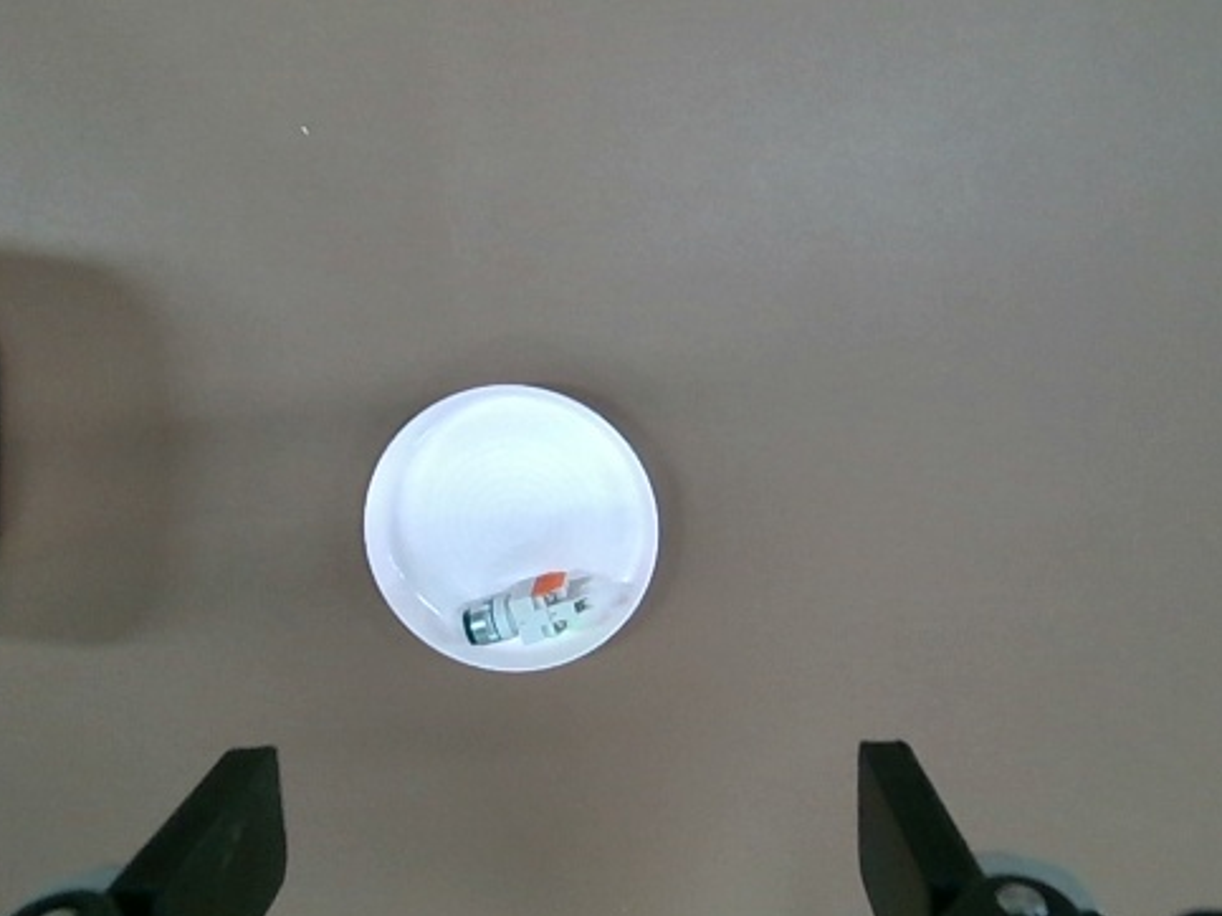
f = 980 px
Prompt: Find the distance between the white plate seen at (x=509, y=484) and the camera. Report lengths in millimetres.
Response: 620 mm

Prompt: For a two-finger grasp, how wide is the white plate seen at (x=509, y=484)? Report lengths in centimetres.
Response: 18.3 cm

